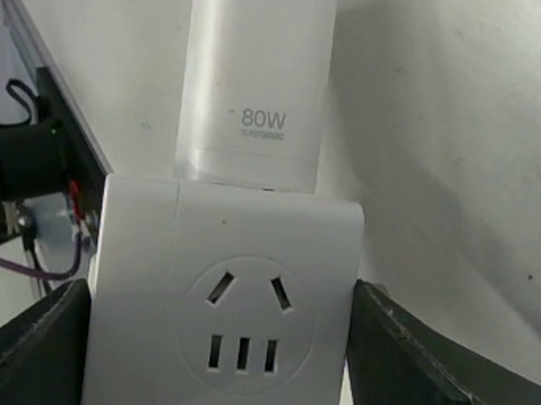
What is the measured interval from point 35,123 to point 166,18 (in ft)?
1.040

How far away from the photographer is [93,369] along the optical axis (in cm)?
12.5

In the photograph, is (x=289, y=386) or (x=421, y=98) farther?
(x=421, y=98)

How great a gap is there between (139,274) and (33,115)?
1.627 feet

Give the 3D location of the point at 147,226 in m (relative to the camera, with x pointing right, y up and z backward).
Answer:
(-0.026, -0.005, -0.127)

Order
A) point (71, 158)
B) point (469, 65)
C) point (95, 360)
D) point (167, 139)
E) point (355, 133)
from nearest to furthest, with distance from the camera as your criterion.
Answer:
point (95, 360) < point (469, 65) < point (355, 133) < point (167, 139) < point (71, 158)

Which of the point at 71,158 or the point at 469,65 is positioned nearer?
the point at 469,65

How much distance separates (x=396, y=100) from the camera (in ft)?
0.563

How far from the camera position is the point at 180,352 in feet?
0.418

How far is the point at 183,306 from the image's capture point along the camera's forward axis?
127 mm

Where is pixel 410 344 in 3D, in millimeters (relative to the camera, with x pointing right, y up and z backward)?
(23, -23, -102)

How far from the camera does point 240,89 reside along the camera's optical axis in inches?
5.47

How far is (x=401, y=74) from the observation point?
16.8 centimetres

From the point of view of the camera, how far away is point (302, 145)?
0.459ft

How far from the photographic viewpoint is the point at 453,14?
0.148 metres

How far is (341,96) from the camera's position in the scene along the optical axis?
19.3 cm

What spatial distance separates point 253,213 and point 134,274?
0.028m

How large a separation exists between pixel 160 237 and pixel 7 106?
756 mm

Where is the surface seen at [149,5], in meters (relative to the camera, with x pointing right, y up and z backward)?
(-0.063, 0.101, -0.318)

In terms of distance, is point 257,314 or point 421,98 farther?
point 421,98

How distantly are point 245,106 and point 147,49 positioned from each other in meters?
0.212

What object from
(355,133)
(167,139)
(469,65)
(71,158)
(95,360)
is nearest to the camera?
(95,360)

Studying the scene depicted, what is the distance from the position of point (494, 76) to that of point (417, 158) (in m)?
0.034
